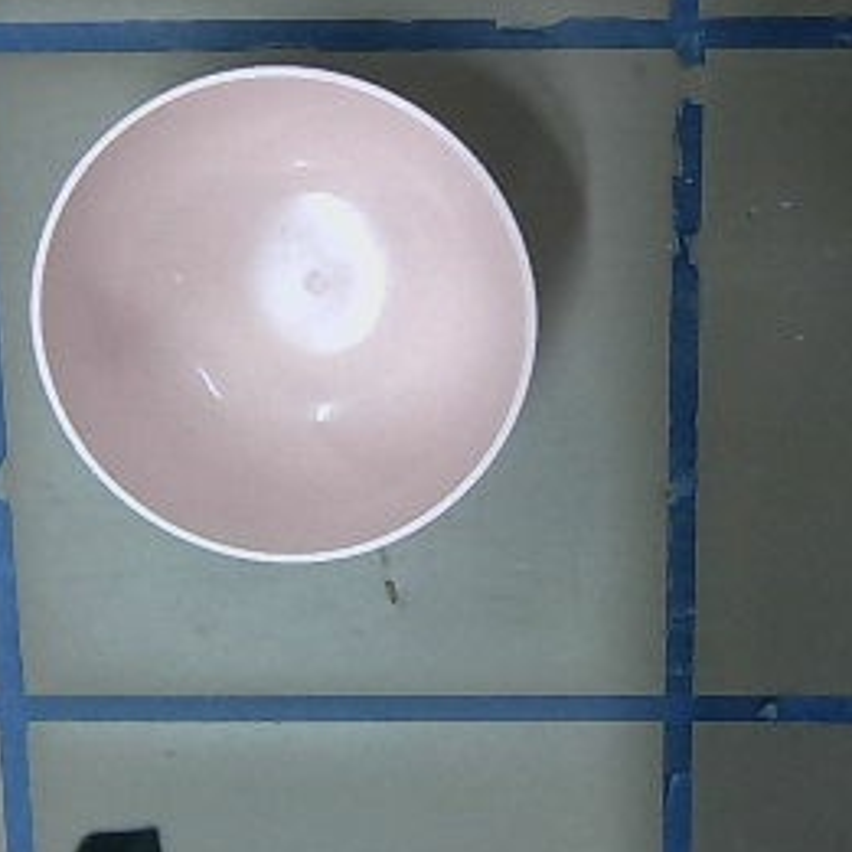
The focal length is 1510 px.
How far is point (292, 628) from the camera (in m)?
0.54
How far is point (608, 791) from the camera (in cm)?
54.9
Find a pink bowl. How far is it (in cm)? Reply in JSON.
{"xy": [282, 275], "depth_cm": 50.7}
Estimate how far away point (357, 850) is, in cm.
55.5
